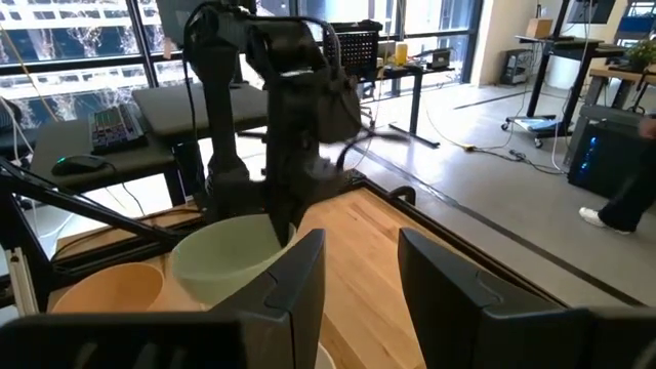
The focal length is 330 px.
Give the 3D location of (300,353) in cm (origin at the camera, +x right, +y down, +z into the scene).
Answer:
(-0.7, 3.4, 6.6)

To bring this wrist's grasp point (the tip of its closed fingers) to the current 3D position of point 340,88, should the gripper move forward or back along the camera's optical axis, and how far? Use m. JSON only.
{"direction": "forward", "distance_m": 0.258}

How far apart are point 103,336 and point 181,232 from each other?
0.764 m

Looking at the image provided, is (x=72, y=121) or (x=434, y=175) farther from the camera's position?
(x=434, y=175)

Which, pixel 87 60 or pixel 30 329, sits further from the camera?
pixel 87 60

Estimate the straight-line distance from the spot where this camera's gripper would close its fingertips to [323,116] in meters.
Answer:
0.283

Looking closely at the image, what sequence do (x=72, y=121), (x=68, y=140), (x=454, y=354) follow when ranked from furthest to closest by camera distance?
(x=72, y=121), (x=68, y=140), (x=454, y=354)

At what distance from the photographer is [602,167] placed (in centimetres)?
258.8

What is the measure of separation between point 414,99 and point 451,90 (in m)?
2.109

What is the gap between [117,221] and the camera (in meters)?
0.644

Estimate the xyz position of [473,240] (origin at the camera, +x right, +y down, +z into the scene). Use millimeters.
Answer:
(895, 358, 2145)

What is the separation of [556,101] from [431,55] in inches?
89.29

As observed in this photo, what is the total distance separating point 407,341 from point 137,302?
1.481 feet

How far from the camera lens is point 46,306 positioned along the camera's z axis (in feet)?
1.912

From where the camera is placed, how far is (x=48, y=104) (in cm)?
292.3

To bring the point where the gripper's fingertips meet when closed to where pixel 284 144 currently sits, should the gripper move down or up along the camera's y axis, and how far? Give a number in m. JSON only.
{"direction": "up", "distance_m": 0.068}

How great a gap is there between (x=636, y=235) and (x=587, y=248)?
16.89 inches

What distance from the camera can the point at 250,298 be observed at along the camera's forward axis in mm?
62

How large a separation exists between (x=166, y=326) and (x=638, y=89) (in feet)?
12.806

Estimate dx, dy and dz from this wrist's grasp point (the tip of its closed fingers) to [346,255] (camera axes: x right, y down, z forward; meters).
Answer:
(0.016, 0.129, 0.586)

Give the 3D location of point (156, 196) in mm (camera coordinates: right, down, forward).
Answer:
(-561, 36, 1043)

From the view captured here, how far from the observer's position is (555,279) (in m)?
1.825

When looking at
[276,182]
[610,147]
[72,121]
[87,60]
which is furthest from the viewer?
[87,60]

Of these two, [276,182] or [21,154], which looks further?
[21,154]

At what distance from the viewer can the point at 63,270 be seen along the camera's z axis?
632 millimetres

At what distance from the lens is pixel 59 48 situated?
287.3 cm

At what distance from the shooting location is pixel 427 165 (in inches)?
122.57
